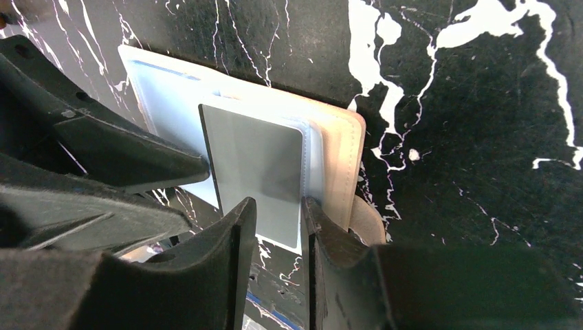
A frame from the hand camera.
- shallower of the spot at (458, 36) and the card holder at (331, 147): the spot at (458, 36)
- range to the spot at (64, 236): 14 centimeters
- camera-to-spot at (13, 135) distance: 15 centimeters
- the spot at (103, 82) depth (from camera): 23 centimeters
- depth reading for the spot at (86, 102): 17 centimeters
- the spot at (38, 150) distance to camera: 16 centimeters
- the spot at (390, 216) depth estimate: 13 centimeters
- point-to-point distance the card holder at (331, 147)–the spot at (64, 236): 13 centimeters
